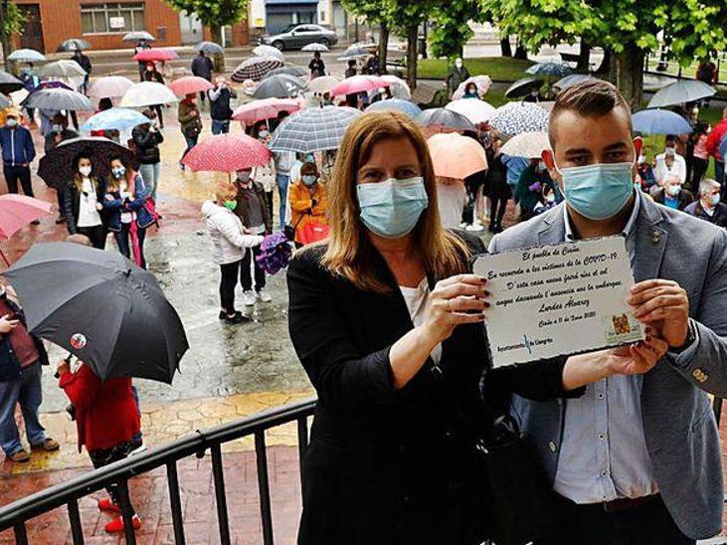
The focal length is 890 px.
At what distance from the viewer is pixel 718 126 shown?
14.1m

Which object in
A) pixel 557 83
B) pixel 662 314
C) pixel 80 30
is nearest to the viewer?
pixel 662 314

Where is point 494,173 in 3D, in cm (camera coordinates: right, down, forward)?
(200, -151, 1342)

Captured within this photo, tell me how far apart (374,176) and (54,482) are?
5209mm

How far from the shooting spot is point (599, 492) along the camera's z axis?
8.01ft

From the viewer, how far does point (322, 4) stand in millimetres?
59318

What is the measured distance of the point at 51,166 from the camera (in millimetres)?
11626

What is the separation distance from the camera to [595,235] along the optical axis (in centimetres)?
246

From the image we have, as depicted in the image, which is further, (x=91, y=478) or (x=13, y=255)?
(x=13, y=255)

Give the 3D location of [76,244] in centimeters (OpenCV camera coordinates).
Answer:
(-198, -20, 627)

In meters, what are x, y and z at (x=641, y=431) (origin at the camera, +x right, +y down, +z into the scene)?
(0.77, 0.44, 2.42)

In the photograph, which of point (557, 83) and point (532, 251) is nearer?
point (532, 251)

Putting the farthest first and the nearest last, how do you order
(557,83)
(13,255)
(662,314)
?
(557,83) → (13,255) → (662,314)

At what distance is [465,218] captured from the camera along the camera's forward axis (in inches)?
560

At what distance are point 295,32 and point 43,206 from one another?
139ft

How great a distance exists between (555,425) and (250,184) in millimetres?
8330

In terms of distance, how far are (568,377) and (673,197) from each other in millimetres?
8317

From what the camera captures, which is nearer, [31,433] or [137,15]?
[31,433]

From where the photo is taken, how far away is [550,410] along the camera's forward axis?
97.5 inches

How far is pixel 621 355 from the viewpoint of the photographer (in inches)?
84.5

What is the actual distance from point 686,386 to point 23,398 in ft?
19.5

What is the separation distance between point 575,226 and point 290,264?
81 cm

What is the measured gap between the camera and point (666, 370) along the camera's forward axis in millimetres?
2338
